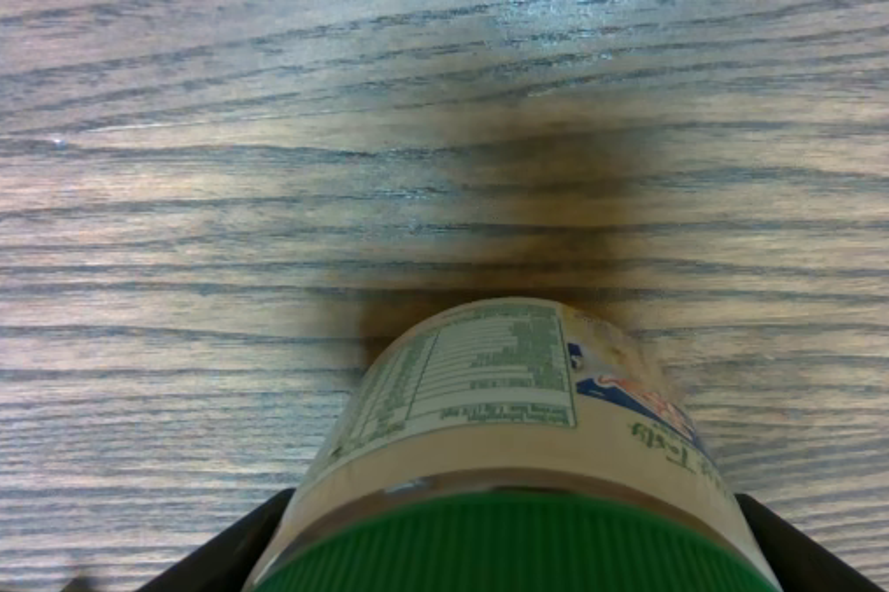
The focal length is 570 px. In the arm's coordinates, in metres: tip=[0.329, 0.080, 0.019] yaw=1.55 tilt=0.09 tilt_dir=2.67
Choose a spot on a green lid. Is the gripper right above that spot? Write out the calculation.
Green lid: pixel (525, 561)
Where the gripper would land: (517, 433)
Gap right in the picture: about -0.001 m
Gap up in the picture: about 0.024 m, after correcting for the viewing angle (in raw pixels, the point is below the landing spot)
Picture right, in the arm's axes = (cos(yaw), sin(yaw)) = (cos(1.55), sin(1.55)) = (0.021, 1.000)
Picture up, in the arm's axes = (-sin(yaw), cos(yaw)) = (-1.000, 0.021)
Move = gap right * picture right + gap up * picture up = -0.001 * (0.021, 1.000) + 0.024 * (-1.000, 0.021) = (-0.024, 0.000) m
Target = tip + move = (0.329, 0.080) + (-0.024, 0.000) = (0.305, 0.080) m
Length of the move = sqrt((-0.024)^2 + 0.000^2) = 0.024 m
Lined up (within 0.02 m)? 0.024 >= 0.02, so no
